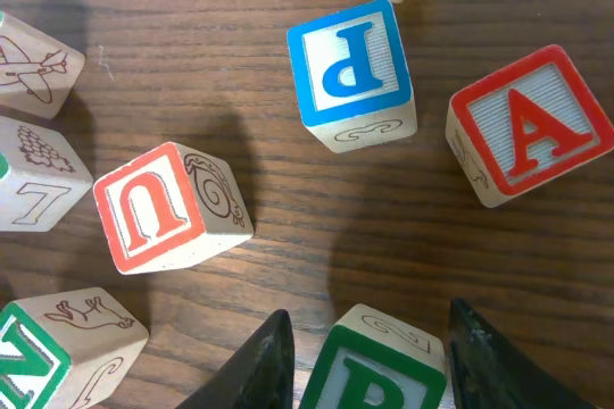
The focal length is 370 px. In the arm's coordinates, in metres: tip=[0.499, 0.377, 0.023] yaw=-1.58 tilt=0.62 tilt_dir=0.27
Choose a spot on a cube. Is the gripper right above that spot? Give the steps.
Cube: at (347, 50)
Where the gripper would land: (359, 338)
Gap right in the image ≈ -0.002 m
Gap up in the image ≈ 0.074 m
Image right, in the arm's axes = (cos(yaw), sin(yaw)) = (cos(-1.58), sin(-1.58)) = (-0.009, -1.000)
Image up, in the arm's axes = (-sin(yaw), cos(yaw)) = (1.000, -0.009)
Move = gap right × image right + gap up × image up = -0.002 × (-0.009, -1.000) + 0.074 × (1.000, -0.009) = (0.074, 0.001) m
New position = tip + move = (0.499, 0.377) + (0.074, 0.001) = (0.573, 0.378) m
Distance to move = √(0.074² + 0.001²) = 0.074 m
Lined up (within 0.02 m)? 0.074 ≥ 0.02, so no
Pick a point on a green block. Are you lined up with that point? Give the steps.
Green block: at (380, 369)
Where the gripper would land: (359, 338)
Gap right in the image ≈ 0.006 m
Gap up in the image ≈ -0.006 m
Image right, in the arm's axes = (cos(yaw), sin(yaw)) = (cos(-1.58), sin(-1.58)) = (-0.009, -1.000)
Image up, in the arm's axes = (-sin(yaw), cos(yaw)) = (1.000, -0.009)
Move = gap right × image right + gap up × image up = 0.006 × (-0.009, -1.000) + (-0.006) × (1.000, -0.009) = (-0.006, -0.006) m
New position = tip + move = (0.499, 0.377) + (-0.006, -0.006) = (0.493, 0.371) m
Distance to move = √((-0.006)² + (-0.006)²) = 0.008 m
Lined up (within 0.02 m)? 0.008 < 0.02, so yes
